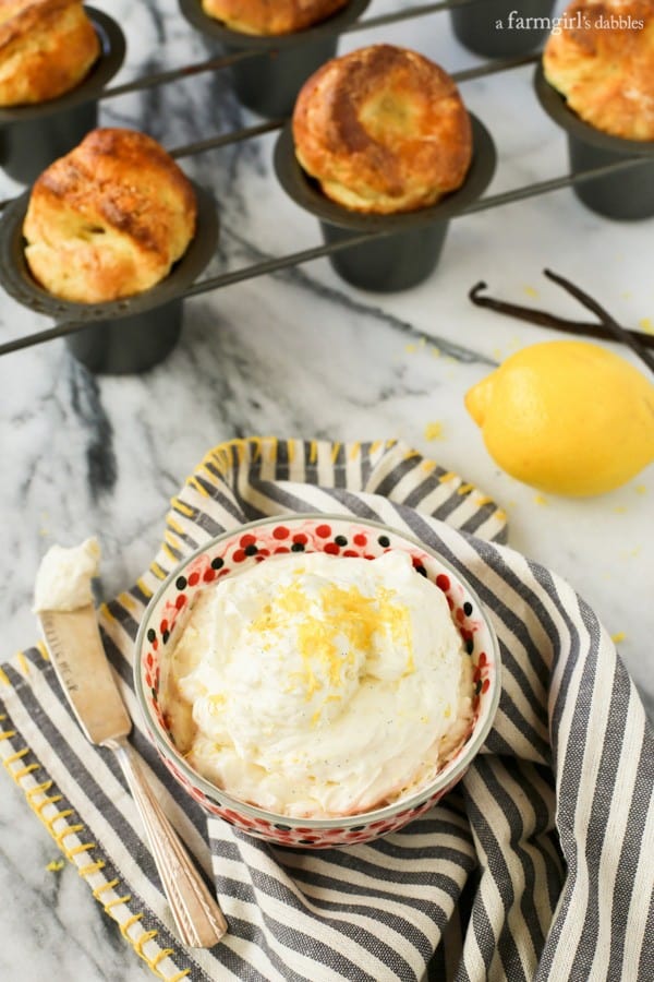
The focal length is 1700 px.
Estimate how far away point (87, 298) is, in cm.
67.2
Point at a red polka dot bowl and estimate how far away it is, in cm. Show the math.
Pixel: (334, 543)
Edge pixels: (150, 602), (484, 737)
Span in the image = √((484 - 150)² + (737 - 602)²) = 360 px
Physical span ≈ 11.8 cm
Depth = focal length × physical span / span in the image = 1700 × 11.8 / 360 = 55.7 cm
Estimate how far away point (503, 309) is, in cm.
74.5
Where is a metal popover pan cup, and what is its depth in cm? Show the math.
Pixel: (400, 229)
Edge pixels: (295, 203), (481, 194)
Span in the image = √((481 - 295)² + (203 - 194)²) = 186 px
Physical span ≈ 8.0 cm
Depth = focal length × physical span / span in the image = 1700 × 8.0 / 186 = 73.1 cm
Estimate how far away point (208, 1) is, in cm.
79.6
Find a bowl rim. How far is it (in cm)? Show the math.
Pixel: (342, 819)
Edge pixels: (136, 646), (486, 731)
Span in the image = √((486 - 136)² + (731 - 646)²) = 360 px
Physical span ≈ 11.0 cm
Depth = focal length × physical span / span in the image = 1700 × 11.0 / 360 = 51.9 cm
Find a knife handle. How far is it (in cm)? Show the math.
Pixel: (172, 860)
Edge pixels: (118, 738), (209, 947)
Span in the image = √((209 - 118)² + (947 - 738)²) = 228 px
Physical span ≈ 7.5 cm
Depth = focal length × physical span / span in the image = 1700 × 7.5 / 228 = 55.9 cm
